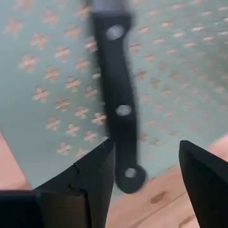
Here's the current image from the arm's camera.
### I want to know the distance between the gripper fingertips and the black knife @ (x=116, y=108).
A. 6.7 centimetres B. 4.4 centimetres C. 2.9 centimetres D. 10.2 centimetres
C

